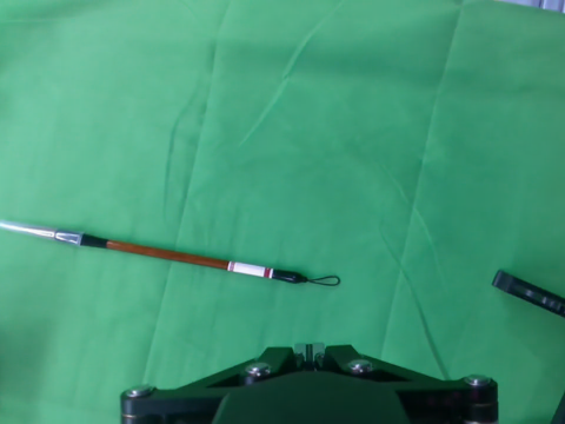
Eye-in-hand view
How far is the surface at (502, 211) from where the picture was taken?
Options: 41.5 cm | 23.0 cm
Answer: 41.5 cm
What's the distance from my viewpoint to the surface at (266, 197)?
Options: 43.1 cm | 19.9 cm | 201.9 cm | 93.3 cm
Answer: 43.1 cm
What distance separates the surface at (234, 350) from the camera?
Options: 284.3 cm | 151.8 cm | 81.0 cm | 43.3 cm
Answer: 43.3 cm
